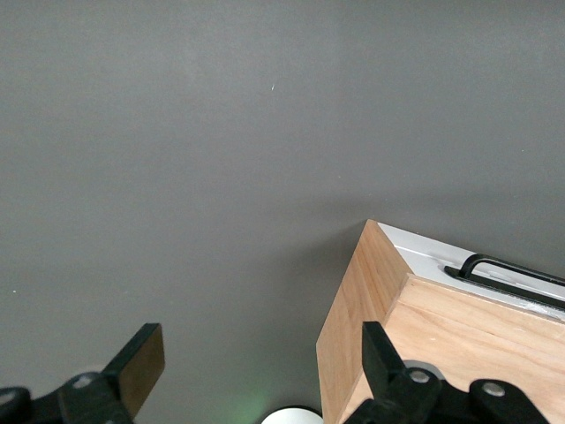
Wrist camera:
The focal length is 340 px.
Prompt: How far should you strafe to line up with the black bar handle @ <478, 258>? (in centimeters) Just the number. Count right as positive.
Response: 23.8

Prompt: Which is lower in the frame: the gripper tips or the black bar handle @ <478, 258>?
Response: the gripper tips

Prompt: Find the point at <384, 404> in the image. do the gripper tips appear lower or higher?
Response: higher

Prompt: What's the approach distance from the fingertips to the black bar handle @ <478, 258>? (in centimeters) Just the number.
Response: 23.8

